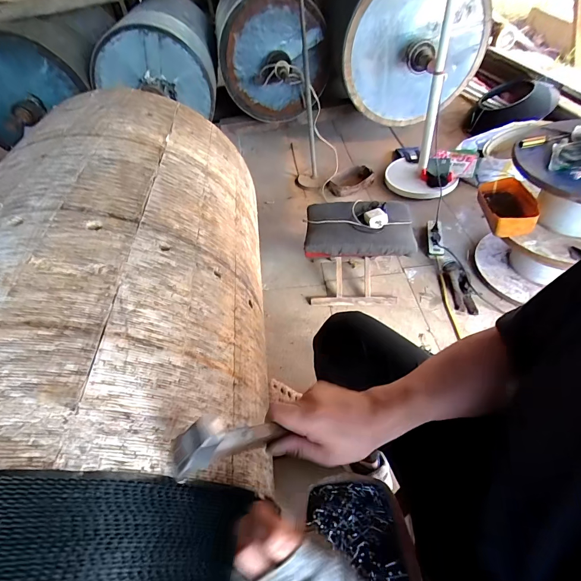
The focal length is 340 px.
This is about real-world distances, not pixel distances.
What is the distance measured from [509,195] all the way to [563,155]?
202 mm

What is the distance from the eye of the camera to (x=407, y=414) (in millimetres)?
371

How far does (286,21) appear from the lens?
1.617 metres

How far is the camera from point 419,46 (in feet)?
4.750

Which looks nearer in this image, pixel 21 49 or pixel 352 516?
pixel 352 516

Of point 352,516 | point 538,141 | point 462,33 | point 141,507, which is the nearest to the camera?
point 141,507

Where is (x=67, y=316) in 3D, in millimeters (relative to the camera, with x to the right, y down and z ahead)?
(-237, 27, 359)

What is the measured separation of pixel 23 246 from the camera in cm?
40.7

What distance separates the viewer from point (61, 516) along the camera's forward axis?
0.254 metres

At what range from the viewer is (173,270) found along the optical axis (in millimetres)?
473

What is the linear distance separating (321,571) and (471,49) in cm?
201.9

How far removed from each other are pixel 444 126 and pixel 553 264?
3.755 feet

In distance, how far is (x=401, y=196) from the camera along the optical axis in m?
1.518

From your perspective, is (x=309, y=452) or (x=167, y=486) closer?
(x=167, y=486)

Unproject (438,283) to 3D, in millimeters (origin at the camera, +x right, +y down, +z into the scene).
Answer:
(525, -26, 1197)

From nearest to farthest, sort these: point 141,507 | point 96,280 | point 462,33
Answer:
point 141,507, point 96,280, point 462,33

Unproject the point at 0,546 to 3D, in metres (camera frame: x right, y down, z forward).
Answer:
(-0.197, 0.174, 0.230)

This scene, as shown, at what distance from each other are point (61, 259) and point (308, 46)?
1720 mm

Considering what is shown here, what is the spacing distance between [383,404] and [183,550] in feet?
0.770

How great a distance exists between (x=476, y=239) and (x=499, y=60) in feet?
3.933

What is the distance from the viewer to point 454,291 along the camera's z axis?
115.4 cm

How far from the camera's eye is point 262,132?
2.115m

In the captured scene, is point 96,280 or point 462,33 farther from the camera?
point 462,33
